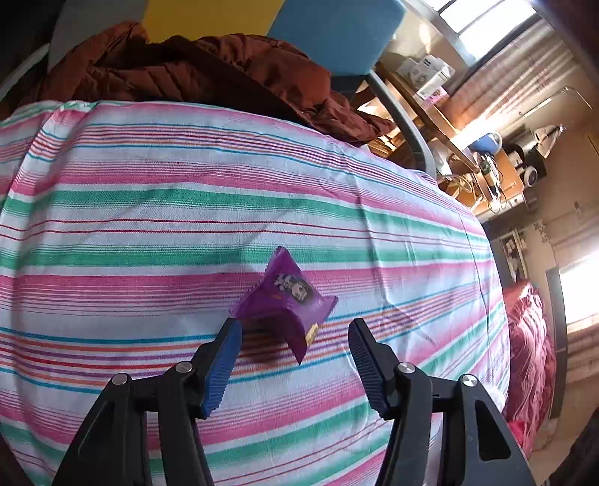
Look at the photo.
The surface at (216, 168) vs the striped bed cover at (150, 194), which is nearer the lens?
That's the striped bed cover at (150, 194).
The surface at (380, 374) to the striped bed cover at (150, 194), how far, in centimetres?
17.2 centimeters
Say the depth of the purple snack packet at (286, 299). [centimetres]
It's 12.7 centimeters away.
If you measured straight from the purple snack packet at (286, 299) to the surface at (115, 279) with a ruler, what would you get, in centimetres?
That's roughly 10.7 centimeters.
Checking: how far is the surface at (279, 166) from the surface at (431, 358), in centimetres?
Looks like 26.4 centimeters.
